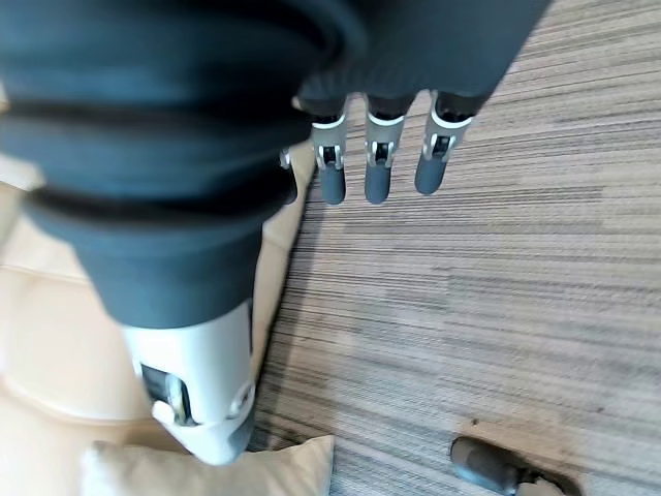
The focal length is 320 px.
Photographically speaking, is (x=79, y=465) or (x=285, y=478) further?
(x=285, y=478)

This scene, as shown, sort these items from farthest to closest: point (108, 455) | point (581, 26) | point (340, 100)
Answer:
point (581, 26)
point (108, 455)
point (340, 100)

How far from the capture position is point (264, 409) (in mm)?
704

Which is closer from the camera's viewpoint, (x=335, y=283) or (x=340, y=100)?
(x=340, y=100)

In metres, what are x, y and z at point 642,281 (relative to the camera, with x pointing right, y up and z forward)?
(0.496, -0.029, 0.490)

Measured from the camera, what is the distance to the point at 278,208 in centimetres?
6.8

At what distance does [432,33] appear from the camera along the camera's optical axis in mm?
59

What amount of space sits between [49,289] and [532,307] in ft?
2.56

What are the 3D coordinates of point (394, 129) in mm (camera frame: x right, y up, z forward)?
(34, 58, 142)

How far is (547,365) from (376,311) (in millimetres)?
291

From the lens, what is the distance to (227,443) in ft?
0.28

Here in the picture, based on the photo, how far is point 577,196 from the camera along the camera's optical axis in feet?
1.85

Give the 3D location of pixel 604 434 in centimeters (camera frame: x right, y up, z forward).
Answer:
(41.0, -24.4, 45.7)

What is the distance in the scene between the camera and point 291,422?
669mm

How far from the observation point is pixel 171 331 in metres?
0.06

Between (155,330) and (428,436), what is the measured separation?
24.19 inches

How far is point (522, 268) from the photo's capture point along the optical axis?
571 mm

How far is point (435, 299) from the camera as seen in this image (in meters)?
0.62

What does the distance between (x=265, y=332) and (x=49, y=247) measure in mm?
430

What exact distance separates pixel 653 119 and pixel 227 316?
807 millimetres

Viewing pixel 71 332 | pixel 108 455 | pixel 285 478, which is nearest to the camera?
pixel 108 455

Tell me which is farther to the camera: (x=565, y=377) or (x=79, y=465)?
(x=565, y=377)

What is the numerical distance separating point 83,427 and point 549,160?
0.85m
